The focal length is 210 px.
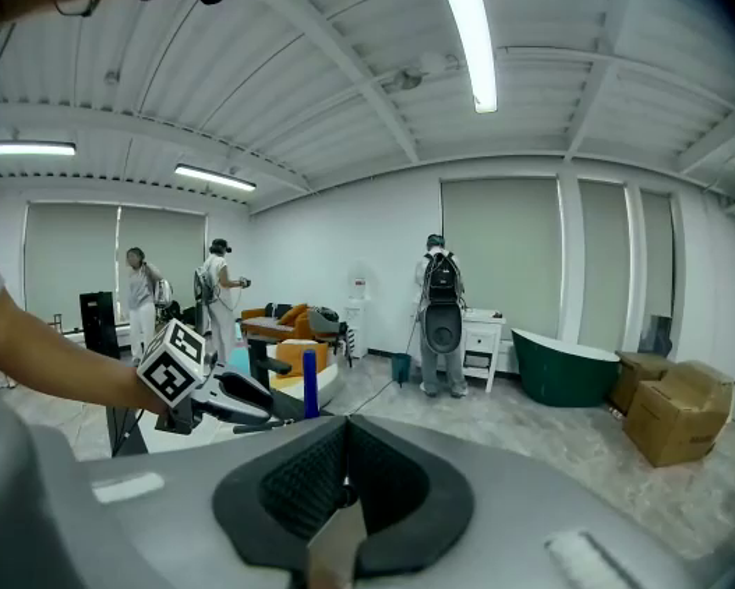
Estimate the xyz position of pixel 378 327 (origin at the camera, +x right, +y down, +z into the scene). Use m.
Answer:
(0.177, 0.510, 3.253)

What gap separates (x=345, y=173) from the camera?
3138 millimetres

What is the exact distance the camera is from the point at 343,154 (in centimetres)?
272.9

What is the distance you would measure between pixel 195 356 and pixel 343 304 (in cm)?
329.7

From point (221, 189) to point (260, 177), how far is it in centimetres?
98.7

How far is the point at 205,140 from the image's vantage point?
1857mm

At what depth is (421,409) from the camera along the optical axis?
70.69 inches

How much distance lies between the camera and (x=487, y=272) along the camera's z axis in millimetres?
2656

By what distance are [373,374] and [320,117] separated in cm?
309.9

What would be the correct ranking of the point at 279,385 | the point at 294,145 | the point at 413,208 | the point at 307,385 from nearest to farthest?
the point at 307,385 → the point at 279,385 → the point at 294,145 → the point at 413,208

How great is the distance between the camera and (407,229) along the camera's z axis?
9.925 feet

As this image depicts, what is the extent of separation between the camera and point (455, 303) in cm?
175.0

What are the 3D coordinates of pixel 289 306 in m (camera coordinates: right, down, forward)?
(-1.565, 0.227, 4.038)

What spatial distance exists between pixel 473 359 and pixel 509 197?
7.081 ft

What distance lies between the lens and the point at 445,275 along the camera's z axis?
1.82 metres

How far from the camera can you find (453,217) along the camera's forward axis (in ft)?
9.22

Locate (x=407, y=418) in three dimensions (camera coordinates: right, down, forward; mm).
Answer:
(373, 1077, 1668)

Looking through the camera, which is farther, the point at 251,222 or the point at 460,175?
the point at 251,222

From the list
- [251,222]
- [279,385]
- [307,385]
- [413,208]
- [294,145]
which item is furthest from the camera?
[251,222]

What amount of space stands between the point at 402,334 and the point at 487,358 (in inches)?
50.03

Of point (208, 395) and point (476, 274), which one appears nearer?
point (208, 395)

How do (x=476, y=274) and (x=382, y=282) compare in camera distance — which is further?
(x=382, y=282)

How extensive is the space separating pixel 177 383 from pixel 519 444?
203.6cm
